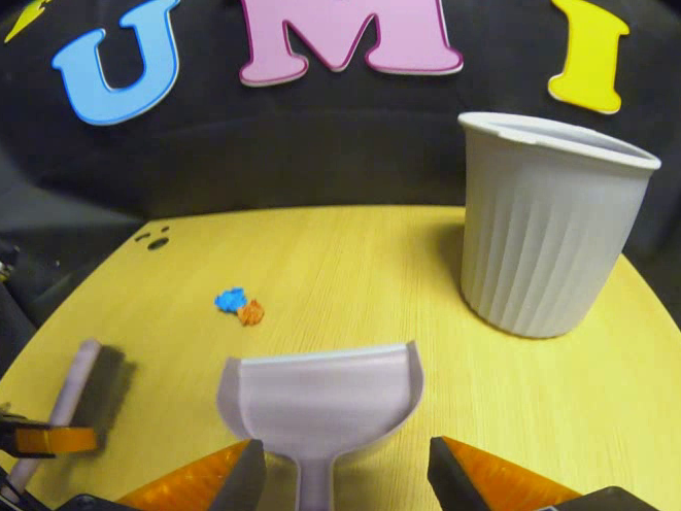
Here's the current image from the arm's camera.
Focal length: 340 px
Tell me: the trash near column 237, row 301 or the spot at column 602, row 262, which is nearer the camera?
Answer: the spot at column 602, row 262
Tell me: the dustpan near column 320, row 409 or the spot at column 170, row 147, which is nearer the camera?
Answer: the dustpan near column 320, row 409
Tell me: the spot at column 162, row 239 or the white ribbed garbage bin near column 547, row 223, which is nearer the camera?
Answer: the white ribbed garbage bin near column 547, row 223
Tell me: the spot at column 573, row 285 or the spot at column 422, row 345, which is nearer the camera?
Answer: the spot at column 573, row 285
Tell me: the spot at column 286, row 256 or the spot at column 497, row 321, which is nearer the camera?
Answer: the spot at column 497, row 321
